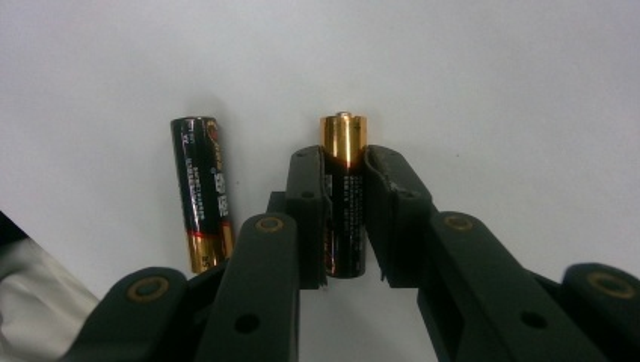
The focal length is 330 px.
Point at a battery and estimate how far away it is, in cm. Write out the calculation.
Position in the image: (193, 130)
Edges: (181, 196), (226, 190)
Size in pixels = √((226 − 181)² + (196 − 190)²) = 45 px
Actual size ≈ 1.4 cm
Depth = focal length × actual size ÷ size in pixels = 330 × 1.4 ÷ 45 = 10.3 cm
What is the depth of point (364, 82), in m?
0.109
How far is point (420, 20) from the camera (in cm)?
10.5
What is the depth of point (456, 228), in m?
0.070
